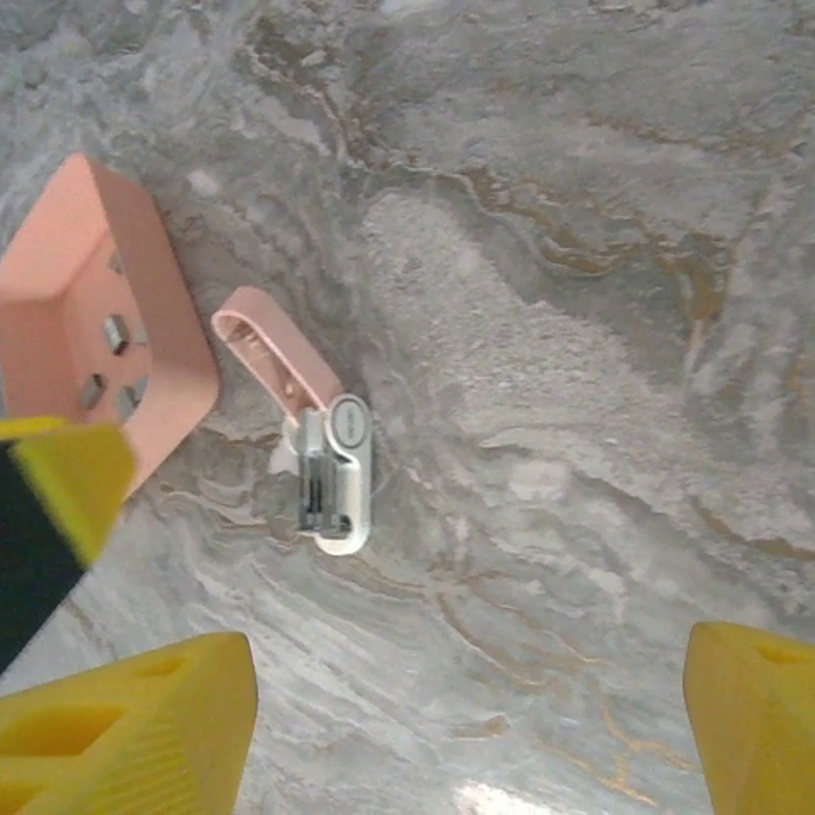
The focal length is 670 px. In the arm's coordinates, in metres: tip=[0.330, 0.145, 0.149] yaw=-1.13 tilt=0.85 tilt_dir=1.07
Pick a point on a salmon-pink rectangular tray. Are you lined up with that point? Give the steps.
Salmon-pink rectangular tray: at (99, 340)
Where the gripper would land if lowered straight down: (713, 596)
Offset right in the image ~ -0.355 m
Offset up in the image ~ 0.149 m
Image right, in the arm's axes = (cos(yaw), sin(yaw)) = (cos(-1.13), sin(-1.13)) = (0.427, -0.904)
Image up, in the arm's axes = (-sin(yaw), cos(yaw)) = (0.904, 0.427)
Move = offset right * image right + offset up * image up = -0.355 * (0.427, -0.904) + 0.149 * (0.904, 0.427) = (-0.017, 0.385) m
New position = tip + move = (0.330, 0.145) + (-0.017, 0.385) = (0.313, 0.530) m
Distance to move = sqrt((-0.017)**2 + 0.385**2) = 0.385 m
Lined up (within 0.02 m)? 0.385 >= 0.02, so no
